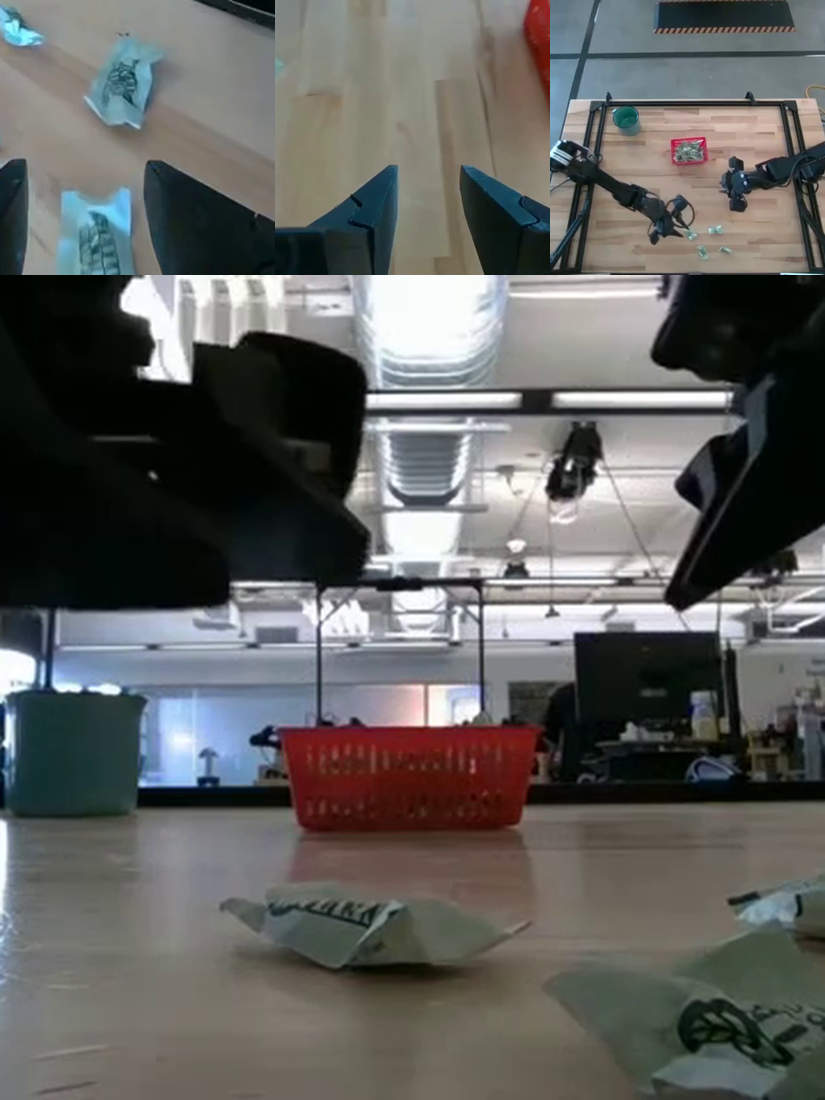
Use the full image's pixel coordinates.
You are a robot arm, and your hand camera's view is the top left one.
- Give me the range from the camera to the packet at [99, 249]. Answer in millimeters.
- Around 163mm
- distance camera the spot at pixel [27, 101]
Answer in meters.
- Around 0.219m
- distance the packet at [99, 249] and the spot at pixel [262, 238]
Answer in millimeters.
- Around 101mm
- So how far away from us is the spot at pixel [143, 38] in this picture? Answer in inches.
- Around 9.1in
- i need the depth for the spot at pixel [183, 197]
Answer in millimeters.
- Around 87mm
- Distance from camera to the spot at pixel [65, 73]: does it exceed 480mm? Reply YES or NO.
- NO
